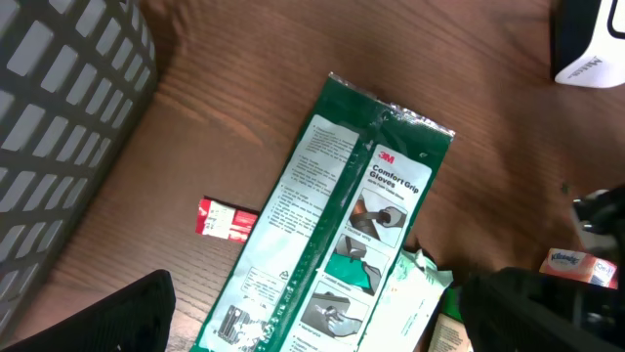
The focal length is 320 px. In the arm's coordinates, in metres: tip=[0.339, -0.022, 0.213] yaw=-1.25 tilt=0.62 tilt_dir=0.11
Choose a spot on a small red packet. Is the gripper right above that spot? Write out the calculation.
Small red packet: at (227, 220)
Where the gripper would land: (281, 245)
Gap right in the picture ≈ -0.051 m
Gap up in the picture ≈ 0.023 m
Picture right, in the arm's axes = (cos(yaw), sin(yaw)) = (cos(-1.25), sin(-1.25)) = (0.315, -0.949)
Picture up, in the arm's axes = (-sin(yaw), cos(yaw)) = (0.949, 0.315)
Move = gap right × picture right + gap up × picture up = -0.051 × (0.315, -0.949) + 0.023 × (0.949, 0.315) = (0.006, 0.056) m
New position = tip + move = (0.339, -0.022) + (0.006, 0.056) = (0.345, 0.034) m
Distance to move = √(0.006² + 0.056²) = 0.056 m
Lined up (within 0.02 m)? 0.056 ≥ 0.02, so no
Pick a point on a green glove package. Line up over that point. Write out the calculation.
Green glove package: at (296, 303)
Where the gripper would land: (281, 245)
Gap right in the picture ≈ 0.015 m
Gap up in the picture ≈ -0.050 m
Picture right, in the arm's axes = (cos(yaw), sin(yaw)) = (cos(-1.25), sin(-1.25)) = (0.315, -0.949)
Picture up, in the arm's axes = (-sin(yaw), cos(yaw)) = (0.949, 0.315)
Move = gap right × picture right + gap up × picture up = 0.015 × (0.315, -0.949) + (-0.050) × (0.949, 0.315) = (-0.043, -0.030) m
New position = tip + move = (0.339, -0.022) + (-0.043, -0.030) = (0.296, -0.052) m
Distance to move = √((-0.043)² + (-0.030)²) = 0.052 m
Lined up already (within 0.02 m)? 0.052 ≥ 0.02, so no
